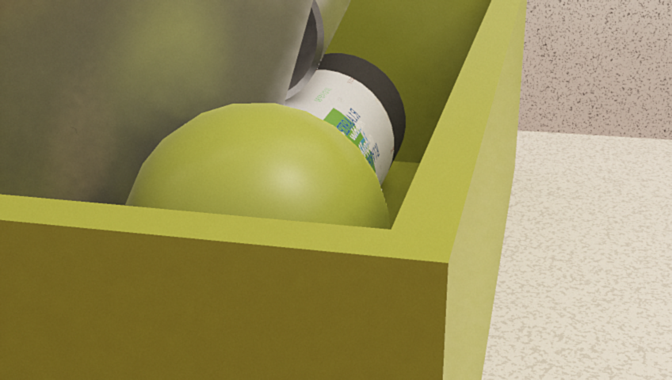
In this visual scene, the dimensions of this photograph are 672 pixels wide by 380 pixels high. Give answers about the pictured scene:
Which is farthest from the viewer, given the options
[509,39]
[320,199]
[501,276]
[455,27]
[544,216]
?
[455,27]

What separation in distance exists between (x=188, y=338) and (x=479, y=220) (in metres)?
0.101

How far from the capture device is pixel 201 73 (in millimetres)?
283

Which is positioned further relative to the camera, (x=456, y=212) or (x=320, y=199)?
(x=320, y=199)

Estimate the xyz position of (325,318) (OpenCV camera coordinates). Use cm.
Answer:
(-0.2, 2.5, 18.9)

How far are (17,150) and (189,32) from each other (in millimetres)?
61

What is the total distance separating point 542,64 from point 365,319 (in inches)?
27.52

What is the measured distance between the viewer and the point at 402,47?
56.2cm

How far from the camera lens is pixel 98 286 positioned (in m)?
0.198

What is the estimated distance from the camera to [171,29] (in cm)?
26.7

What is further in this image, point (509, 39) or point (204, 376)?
point (509, 39)

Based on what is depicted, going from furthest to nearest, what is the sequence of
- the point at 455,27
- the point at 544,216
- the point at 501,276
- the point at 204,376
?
the point at 455,27 → the point at 544,216 → the point at 501,276 → the point at 204,376

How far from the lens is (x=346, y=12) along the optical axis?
22.12 inches

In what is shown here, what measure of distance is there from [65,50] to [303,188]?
0.076m

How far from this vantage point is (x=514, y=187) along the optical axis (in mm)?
555

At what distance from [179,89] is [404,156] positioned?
316 mm

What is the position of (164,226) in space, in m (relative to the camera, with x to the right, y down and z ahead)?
(-0.035, 0.007, 0.195)

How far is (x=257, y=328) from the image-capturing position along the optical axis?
0.633 feet

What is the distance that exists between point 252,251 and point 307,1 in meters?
0.148

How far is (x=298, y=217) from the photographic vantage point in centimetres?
24.6

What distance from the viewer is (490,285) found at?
0.376 meters

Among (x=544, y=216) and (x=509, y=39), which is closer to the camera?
(x=509, y=39)

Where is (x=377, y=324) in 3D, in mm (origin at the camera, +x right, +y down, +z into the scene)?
(8, 26, 187)
